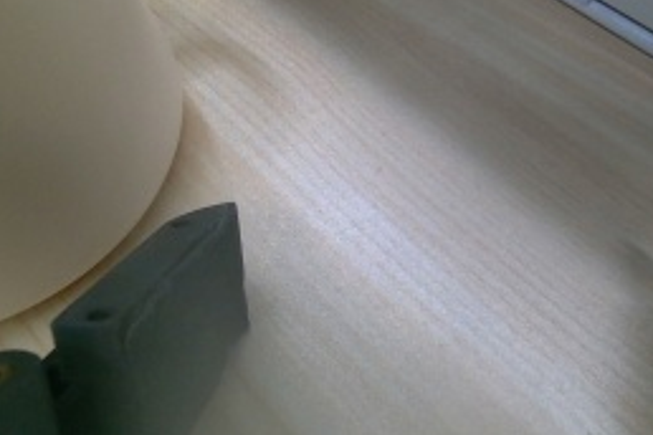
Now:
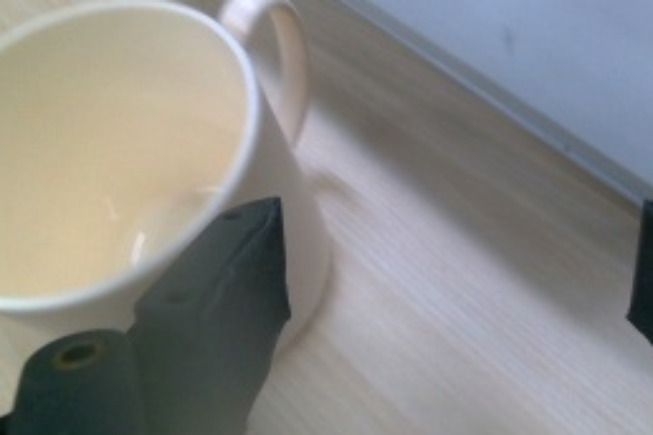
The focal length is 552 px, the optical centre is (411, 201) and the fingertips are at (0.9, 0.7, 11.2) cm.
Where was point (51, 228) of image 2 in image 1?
out of view
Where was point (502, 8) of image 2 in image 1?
out of view
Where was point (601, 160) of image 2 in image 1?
[645, 6]
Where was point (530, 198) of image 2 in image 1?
[527, 70]
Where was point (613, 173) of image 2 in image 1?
out of view
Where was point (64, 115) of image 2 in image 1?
out of view
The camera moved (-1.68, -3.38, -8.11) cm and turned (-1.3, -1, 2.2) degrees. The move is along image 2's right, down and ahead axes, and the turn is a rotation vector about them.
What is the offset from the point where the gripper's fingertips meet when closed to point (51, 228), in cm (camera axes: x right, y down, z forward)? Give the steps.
Same point in image 1: out of view, so can't triangulate
Depth ≈ 16.6 cm
Right of the camera = (x - centre x) × depth / focal length = (51 - 411) × 16.6 / 552 = -10.8 cm
Down from the camera = (y - centre y) × depth / focal length = (228 - 201) × 16.6 / 552 = 0.8 cm
From the fingertips = (right, down, depth) - fingertips = (-10.8, 0.8, 16.6) - (0.9, 0.7, 11.2) = (-11.7, 0.1, 5.4) cm
Between the fingers? no
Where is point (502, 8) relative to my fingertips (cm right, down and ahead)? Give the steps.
Same point in image 1: out of view, so can't triangulate
Depth ≈ 23.5 cm
Right of the camera = (x - centre x) × depth / focal length = (502 - 411) × 23.5 / 552 = 3.9 cm
Down from the camera = (y - centre y) × depth / focal length = (8 - 201) × 23.5 / 552 = -8.2 cm
From the fingertips = (right, down, depth) - fingertips = (3.9, -8.2, 23.5) - (0.9, 0.7, 11.2) = (3.0, -8.9, 12.3) cm
Between the fingers? no
